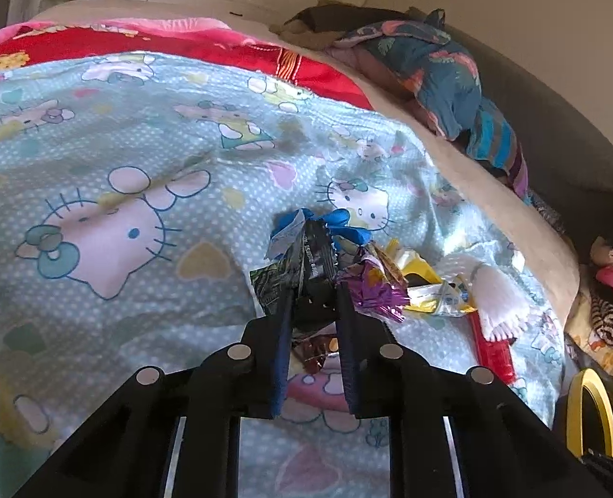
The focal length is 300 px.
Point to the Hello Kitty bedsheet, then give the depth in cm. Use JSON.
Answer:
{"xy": [117, 188], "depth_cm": 17.6}

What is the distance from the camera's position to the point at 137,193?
0.588 feet

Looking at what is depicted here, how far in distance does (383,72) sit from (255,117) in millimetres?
1094

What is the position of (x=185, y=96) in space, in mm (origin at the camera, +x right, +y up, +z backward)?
(-148, 181, -302)

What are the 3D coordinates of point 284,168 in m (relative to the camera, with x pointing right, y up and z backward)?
(-0.020, 0.072, -0.260)

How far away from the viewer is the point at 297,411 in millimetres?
144

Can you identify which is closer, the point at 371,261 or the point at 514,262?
the point at 371,261

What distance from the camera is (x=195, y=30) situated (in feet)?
1.748

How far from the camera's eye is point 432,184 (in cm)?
46.1

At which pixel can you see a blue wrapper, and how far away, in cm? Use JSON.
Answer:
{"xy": [339, 223], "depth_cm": 25.0}

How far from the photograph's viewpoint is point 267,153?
272mm

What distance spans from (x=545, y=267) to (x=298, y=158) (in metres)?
0.708

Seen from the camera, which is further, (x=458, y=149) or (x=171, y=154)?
(x=458, y=149)

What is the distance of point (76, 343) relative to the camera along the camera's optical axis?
114mm

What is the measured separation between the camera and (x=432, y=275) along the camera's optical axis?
0.816ft

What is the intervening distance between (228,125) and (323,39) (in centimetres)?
129.1

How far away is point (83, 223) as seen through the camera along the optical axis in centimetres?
14.6

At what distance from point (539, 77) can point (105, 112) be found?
219.4 centimetres

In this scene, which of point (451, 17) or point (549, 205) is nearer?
point (549, 205)
